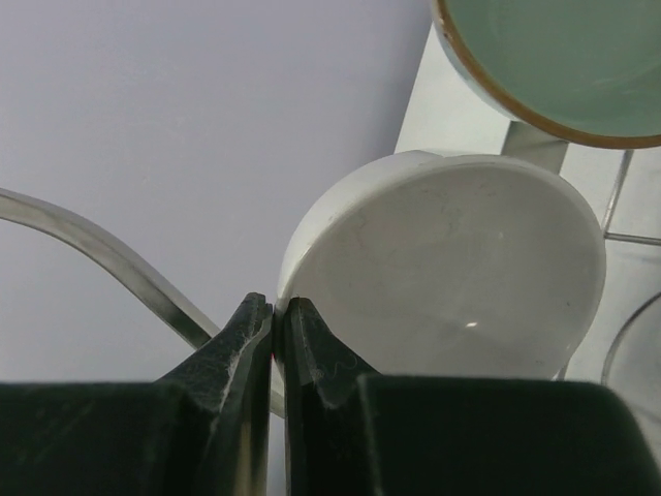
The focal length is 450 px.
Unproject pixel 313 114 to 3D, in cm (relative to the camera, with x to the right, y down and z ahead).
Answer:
(-2.3, -17.1, 57.2)

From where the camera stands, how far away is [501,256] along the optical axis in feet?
0.531

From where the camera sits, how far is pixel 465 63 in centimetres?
13.6

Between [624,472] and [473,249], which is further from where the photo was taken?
[473,249]

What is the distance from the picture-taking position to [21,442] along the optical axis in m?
0.029

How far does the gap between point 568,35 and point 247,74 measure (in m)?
0.455

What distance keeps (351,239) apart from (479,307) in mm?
60

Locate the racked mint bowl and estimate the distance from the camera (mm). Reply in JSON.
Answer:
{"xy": [597, 62], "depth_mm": 154}

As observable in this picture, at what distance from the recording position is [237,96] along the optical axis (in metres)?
0.545

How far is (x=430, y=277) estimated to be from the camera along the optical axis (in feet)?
0.548

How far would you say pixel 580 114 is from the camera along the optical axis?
0.145m

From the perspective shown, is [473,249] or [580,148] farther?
[580,148]

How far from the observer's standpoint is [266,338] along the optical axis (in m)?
0.111

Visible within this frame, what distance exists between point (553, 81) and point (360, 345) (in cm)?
10.8

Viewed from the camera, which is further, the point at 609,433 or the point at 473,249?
the point at 473,249

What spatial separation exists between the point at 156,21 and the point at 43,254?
31.4 centimetres

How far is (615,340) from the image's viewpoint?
0.709ft

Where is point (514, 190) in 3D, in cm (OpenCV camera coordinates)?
(5.6, -1.8, 14.3)

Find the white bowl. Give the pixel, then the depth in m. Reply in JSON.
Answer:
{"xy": [452, 269], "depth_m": 0.166}
